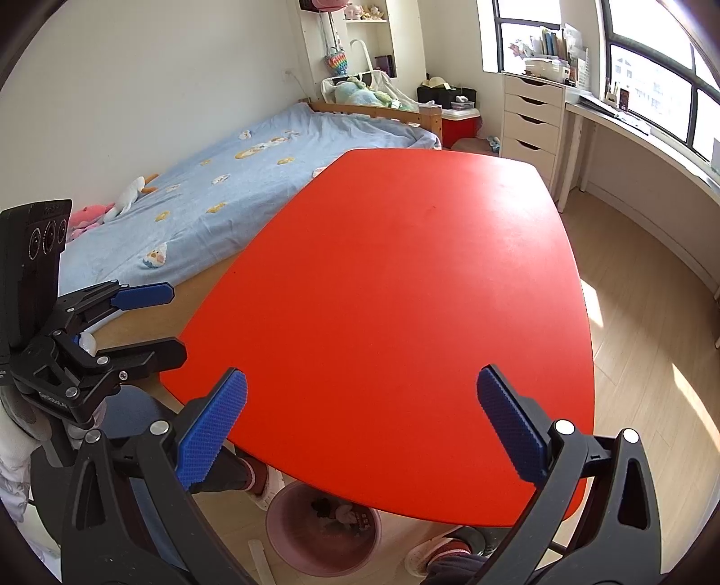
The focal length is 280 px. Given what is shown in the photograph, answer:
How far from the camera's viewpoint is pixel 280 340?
0.310 metres

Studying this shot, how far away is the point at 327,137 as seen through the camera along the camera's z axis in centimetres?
106.7

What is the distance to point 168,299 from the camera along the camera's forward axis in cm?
20.0

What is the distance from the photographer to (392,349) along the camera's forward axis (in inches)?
11.13

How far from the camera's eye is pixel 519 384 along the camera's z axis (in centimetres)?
22.9

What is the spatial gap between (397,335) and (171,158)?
5.738 ft

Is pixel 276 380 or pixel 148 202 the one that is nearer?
pixel 276 380

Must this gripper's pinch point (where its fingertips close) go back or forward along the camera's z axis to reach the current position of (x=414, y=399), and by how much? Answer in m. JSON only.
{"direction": "forward", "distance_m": 0.113}

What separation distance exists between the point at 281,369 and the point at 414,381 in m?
0.141

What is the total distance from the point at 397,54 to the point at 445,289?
2.056 metres

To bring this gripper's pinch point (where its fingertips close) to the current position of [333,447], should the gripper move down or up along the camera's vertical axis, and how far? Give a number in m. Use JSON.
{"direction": "down", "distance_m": 0.104}

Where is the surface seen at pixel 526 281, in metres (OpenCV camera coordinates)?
(0.215, -0.013, 0.314)

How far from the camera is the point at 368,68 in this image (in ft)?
4.727

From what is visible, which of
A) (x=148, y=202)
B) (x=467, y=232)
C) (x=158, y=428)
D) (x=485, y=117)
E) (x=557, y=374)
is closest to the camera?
(x=158, y=428)

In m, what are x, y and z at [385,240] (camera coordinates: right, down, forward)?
(0.038, -0.075, 0.408)

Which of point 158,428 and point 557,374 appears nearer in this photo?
point 158,428

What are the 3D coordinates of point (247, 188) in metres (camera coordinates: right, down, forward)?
(-0.355, -0.326, 0.785)

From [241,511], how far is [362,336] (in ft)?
2.187

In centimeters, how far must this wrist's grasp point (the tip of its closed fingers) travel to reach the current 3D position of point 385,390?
13.9

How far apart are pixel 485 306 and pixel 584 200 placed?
5.425 ft

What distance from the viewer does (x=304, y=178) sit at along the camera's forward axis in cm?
73.5

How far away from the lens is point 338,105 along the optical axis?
1.247 m

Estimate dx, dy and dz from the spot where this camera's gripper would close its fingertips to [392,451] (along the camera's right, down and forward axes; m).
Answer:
(0.027, 0.102, 0.082)

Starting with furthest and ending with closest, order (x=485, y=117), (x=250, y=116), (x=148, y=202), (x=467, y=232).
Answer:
(x=485, y=117)
(x=250, y=116)
(x=148, y=202)
(x=467, y=232)

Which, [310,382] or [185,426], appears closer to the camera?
[185,426]

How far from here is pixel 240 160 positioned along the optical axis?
1088 millimetres

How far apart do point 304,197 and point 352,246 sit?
0.216 m
